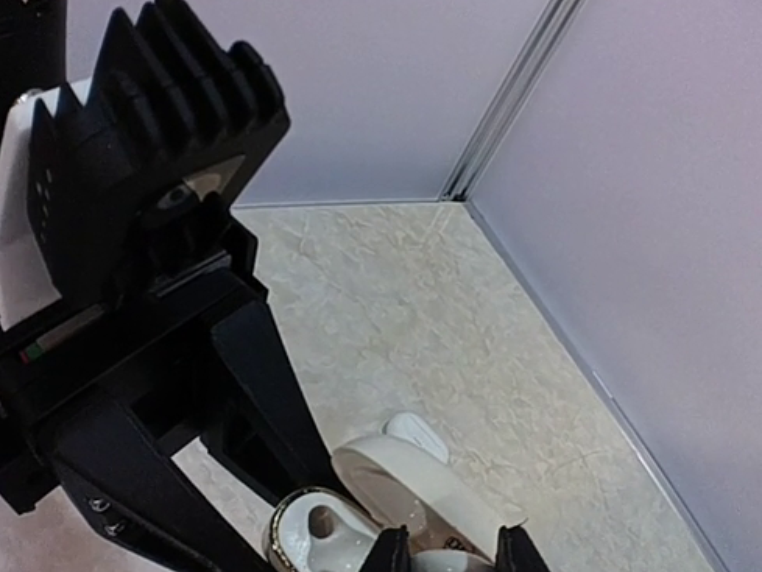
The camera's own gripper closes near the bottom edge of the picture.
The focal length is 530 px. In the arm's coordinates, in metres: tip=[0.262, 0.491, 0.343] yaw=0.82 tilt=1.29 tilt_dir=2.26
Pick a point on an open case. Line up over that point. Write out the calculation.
Open case: pixel (320, 533)
Going straight down, the gripper lands at: (450, 550)
Offset right in the image ≈ -0.022 m
Offset up in the image ≈ 0.007 m
Image right, in the arm's axes = (cos(yaw), sin(yaw)) = (cos(0.82), sin(0.82)) = (0.682, 0.731)
Image up, in the arm's axes = (-sin(yaw), cos(yaw)) = (-0.731, 0.682)
Move = offset right × image right + offset up × image up = -0.022 × (0.682, 0.731) + 0.007 × (-0.731, 0.682) = (-0.020, -0.011) m
Goal = tip + move = (0.262, 0.491) + (-0.020, -0.011) = (0.242, 0.480) m
Length of the move = √((-0.020)² + (-0.011)²) = 0.023 m
Lined up before the move (within 0.02 m)? 0.023 ≥ 0.02, so no
